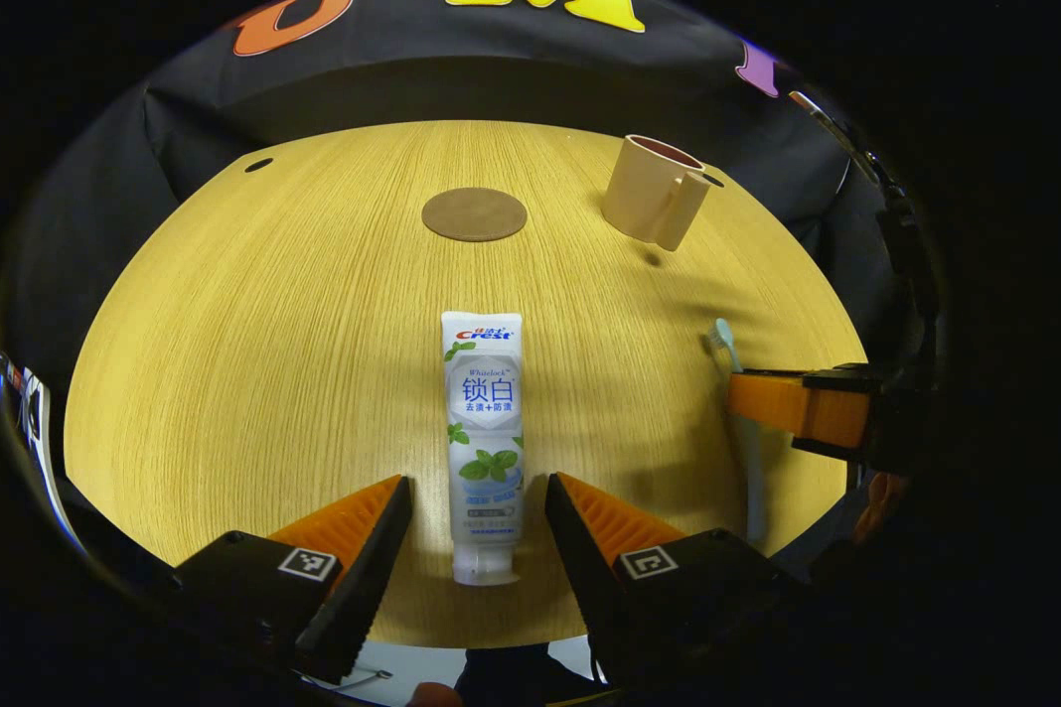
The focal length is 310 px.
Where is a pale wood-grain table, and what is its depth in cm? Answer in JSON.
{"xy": [267, 340], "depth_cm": 16.1}
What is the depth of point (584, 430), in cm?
14.5
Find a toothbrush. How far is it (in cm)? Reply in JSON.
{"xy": [725, 340], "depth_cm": 15.9}
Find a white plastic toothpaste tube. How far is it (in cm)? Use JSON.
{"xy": [484, 439], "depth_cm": 11.9}
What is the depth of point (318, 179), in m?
0.268
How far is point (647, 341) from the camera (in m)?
0.175
